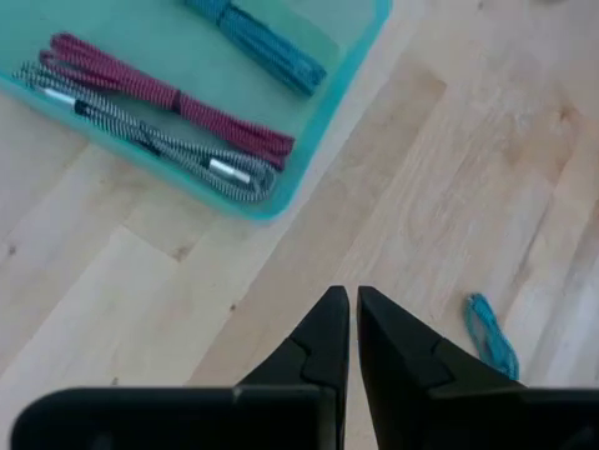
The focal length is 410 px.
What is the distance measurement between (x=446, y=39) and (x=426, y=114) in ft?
0.255

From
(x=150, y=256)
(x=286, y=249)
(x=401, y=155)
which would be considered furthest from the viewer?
(x=401, y=155)

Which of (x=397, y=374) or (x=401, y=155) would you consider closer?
(x=397, y=374)

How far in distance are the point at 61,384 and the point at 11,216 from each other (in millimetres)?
107

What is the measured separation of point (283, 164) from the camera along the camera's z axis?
294mm

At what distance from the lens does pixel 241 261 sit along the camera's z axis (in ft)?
0.934

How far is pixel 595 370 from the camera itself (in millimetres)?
354

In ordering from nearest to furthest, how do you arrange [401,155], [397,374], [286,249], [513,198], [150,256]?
1. [397,374]
2. [150,256]
3. [286,249]
4. [401,155]
5. [513,198]

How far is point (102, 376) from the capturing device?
0.830 ft

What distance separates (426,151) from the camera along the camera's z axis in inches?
13.28

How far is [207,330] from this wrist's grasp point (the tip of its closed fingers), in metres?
0.187

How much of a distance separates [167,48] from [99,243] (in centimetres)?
14.4

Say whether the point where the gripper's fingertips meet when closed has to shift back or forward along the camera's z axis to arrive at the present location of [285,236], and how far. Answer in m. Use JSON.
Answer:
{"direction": "forward", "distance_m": 0.186}

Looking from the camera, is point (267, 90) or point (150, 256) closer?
point (150, 256)

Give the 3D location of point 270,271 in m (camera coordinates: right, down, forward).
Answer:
(-0.021, 0.033, 0.289)

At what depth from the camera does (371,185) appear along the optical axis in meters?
0.320

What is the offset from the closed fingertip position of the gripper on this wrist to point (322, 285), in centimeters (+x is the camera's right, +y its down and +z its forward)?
(0.3, 2.5, 18.9)

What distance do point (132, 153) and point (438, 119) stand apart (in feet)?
0.807

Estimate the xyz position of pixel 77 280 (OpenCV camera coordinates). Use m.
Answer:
(-0.139, 0.035, 0.256)

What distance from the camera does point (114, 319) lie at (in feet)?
0.850

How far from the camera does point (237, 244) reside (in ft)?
0.938

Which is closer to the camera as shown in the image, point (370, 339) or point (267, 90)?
point (370, 339)

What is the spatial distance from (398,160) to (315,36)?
4.69 inches

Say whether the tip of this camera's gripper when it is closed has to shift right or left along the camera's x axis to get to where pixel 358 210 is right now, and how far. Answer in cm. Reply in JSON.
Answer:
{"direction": "right", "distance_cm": 3.3}

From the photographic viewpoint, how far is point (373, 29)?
1.108 ft

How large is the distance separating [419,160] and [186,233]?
0.641ft

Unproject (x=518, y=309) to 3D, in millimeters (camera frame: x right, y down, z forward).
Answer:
(190, 73, 340)
